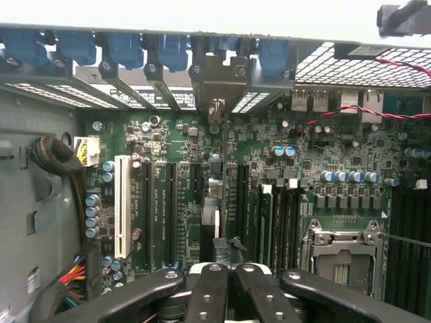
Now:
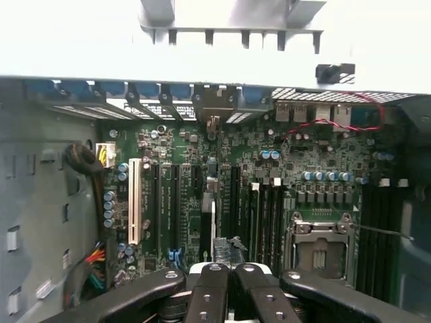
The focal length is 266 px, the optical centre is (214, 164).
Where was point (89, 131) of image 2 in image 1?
[67, 122]
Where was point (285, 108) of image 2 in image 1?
[303, 95]
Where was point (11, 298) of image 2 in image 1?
out of view
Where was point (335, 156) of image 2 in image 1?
[361, 153]
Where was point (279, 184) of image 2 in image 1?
[295, 186]
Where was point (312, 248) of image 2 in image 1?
[333, 262]
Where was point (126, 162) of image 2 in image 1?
[112, 160]
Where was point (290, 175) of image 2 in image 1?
[307, 176]
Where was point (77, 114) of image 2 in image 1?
[47, 99]
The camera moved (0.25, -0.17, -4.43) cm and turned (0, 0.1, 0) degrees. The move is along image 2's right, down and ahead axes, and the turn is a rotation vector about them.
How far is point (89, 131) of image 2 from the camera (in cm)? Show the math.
Same point in image 1: (67, 122)
Lens distortion: small
With the camera's turn undone = (67, 122) rotated by (0, -0.1, 0) degrees = (66, 122)
Disparity in x = 66 − 89 = -23 px
Pixels from centre = 66 − 214 = -148 px
Depth = (focal length × move right − pixels from centre × move ahead) ÷ disparity = (266 × 0.25 − (-148) × (-4.43)) ÷ (-23) = (66.5 − 655.64) ÷ (-23) = -589.14 ÷ (-23) = 25.6 cm
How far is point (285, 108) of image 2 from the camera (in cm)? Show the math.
Same point in image 1: (303, 95)
Lens distortion: small
With the camera's turn undone = (303, 95) rotated by (0, -0.1, 0) degrees = (302, 95)
Disparity in x = 302 − 285 = 17 px
Pixels from centre = 302 − 214 = 88 px
Depth = (focal length × move right − pixels from centre × move ahead) ÷ disparity = (266 × 0.25 − 88 × (-4.43)) ÷ 17 = (66.5 − (-389.84)) ÷ 17 = 456.34 ÷ 17 = 26.8 cm
